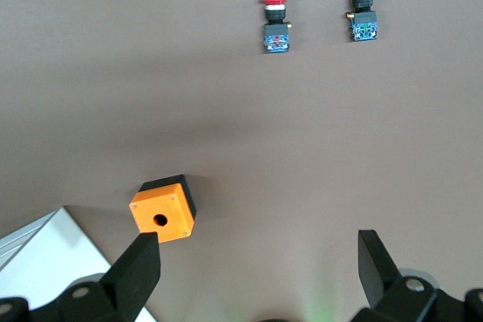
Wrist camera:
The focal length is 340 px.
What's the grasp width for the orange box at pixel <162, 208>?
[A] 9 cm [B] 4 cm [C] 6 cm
A
